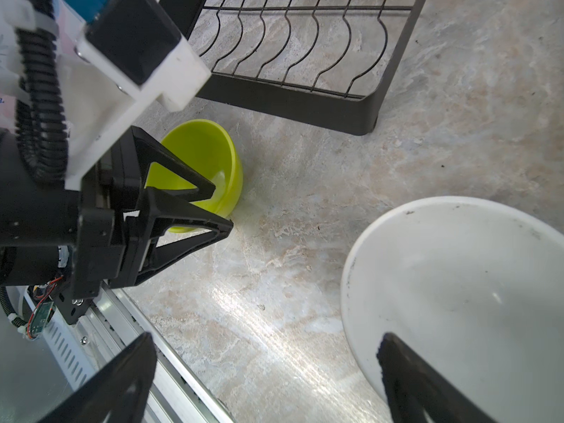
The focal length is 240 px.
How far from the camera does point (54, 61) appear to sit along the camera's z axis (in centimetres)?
8.9

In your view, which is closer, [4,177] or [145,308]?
[4,177]

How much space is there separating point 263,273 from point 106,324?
0.756 ft

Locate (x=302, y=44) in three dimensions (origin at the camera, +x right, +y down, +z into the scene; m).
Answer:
(0.024, -0.191, 0.292)

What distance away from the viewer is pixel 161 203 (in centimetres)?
13.9

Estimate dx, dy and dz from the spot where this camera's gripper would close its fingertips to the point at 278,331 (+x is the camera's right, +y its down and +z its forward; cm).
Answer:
(0.0, 6.0, 13.8)

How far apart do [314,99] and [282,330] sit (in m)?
0.200

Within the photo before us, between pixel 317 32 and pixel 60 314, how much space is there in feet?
1.639

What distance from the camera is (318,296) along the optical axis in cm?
22.8

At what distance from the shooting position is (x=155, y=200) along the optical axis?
0.445ft

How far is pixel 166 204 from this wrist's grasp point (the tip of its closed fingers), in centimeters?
9.8

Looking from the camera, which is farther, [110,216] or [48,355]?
[48,355]

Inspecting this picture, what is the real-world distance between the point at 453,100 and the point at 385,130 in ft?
0.202

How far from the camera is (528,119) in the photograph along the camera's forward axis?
20.7 cm

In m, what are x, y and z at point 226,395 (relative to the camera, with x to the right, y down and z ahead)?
(-0.056, 0.172, 0.235)

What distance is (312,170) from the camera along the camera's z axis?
0.257 m

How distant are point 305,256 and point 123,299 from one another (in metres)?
0.248

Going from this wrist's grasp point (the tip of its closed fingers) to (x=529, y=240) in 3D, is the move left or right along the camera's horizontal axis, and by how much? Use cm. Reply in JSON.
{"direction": "right", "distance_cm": 13.6}

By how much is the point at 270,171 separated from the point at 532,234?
211mm

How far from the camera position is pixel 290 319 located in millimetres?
232

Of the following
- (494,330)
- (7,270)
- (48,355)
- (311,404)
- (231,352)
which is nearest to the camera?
(494,330)

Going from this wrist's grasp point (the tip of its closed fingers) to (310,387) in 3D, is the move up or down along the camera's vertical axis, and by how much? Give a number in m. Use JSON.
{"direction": "down", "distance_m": 0.097}

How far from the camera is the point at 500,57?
224mm

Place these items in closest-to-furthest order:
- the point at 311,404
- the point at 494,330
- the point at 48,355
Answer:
the point at 494,330
the point at 311,404
the point at 48,355

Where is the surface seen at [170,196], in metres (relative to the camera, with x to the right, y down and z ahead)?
(-0.071, -0.009, 0.147)

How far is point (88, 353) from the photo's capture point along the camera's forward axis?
29.7 centimetres

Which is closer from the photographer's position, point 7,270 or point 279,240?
point 279,240
